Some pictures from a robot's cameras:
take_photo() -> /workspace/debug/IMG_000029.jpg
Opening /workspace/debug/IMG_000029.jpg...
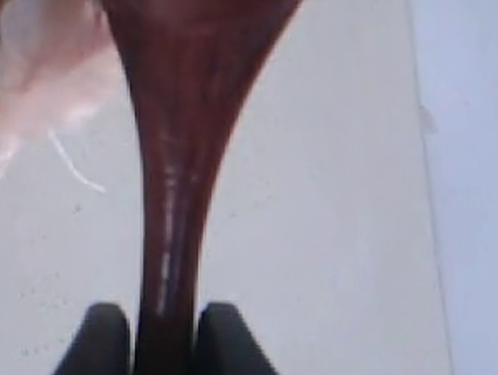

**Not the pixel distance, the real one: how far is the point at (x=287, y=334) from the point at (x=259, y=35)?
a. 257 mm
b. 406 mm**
b

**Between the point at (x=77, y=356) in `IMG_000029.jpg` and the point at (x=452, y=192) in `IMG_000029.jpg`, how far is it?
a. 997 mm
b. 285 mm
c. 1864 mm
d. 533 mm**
d

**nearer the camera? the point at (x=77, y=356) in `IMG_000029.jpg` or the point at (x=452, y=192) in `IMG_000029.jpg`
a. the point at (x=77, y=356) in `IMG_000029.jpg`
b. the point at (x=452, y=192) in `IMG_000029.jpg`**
a

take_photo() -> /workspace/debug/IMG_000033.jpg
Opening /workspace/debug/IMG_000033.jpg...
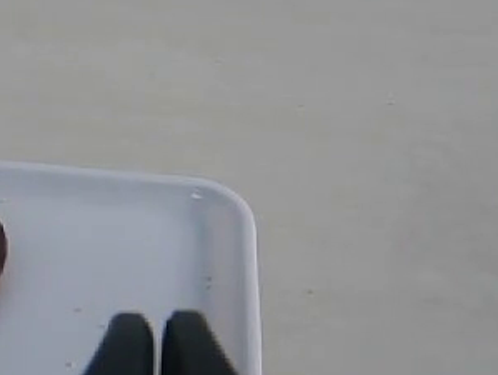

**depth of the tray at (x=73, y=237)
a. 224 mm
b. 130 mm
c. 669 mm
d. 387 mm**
d

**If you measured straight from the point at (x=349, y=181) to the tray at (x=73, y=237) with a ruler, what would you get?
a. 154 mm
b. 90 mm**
a

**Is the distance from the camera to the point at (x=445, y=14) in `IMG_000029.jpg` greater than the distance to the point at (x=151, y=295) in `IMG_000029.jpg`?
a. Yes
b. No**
a

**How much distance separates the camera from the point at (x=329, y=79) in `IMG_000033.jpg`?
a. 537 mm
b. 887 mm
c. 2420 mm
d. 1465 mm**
a

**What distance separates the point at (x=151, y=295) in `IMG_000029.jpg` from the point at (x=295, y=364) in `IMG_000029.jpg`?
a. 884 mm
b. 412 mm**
b

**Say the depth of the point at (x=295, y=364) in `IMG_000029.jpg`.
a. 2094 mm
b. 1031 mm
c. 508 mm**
c

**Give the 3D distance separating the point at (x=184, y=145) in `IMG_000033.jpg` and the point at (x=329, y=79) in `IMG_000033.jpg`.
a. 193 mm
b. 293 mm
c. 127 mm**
c

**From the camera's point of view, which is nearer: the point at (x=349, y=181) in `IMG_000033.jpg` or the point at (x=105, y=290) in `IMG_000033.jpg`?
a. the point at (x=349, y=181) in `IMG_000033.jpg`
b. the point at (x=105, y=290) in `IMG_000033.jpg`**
b

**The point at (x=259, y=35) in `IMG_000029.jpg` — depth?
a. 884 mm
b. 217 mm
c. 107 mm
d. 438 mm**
c

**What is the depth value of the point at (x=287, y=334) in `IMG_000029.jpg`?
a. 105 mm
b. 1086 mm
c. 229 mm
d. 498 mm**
d

